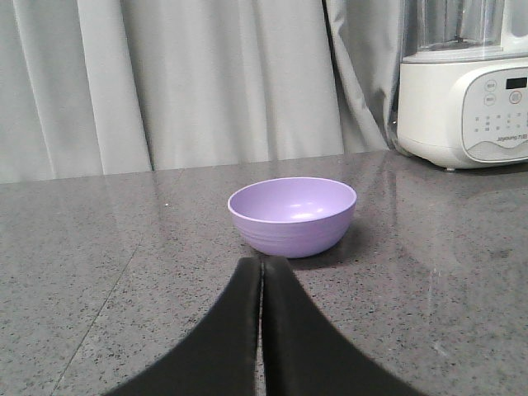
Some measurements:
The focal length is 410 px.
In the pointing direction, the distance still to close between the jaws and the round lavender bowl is 34 cm.
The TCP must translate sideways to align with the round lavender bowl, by 4 cm right.
